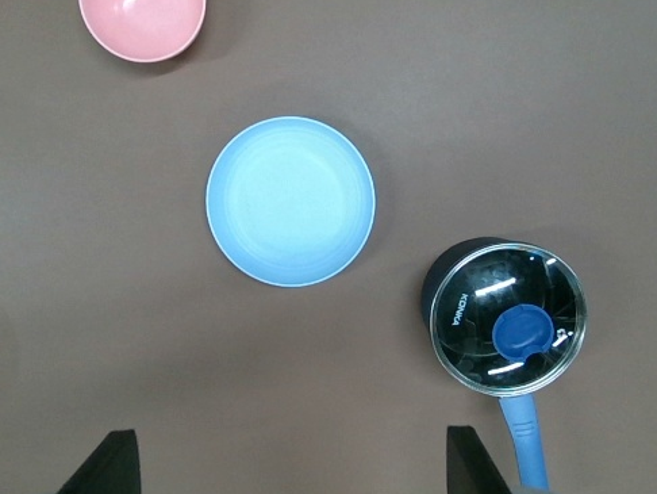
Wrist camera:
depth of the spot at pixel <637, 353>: 656mm
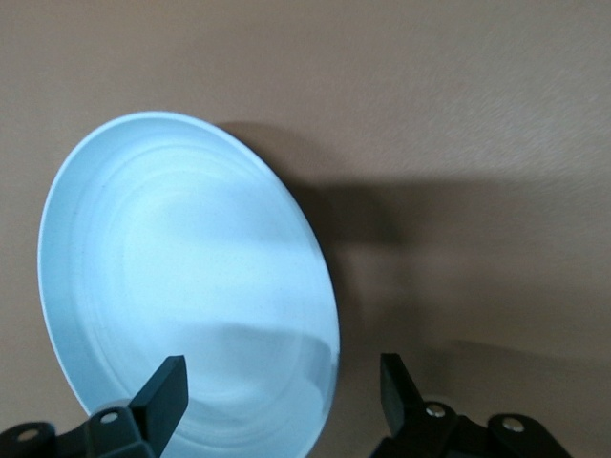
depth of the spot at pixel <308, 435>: 175mm
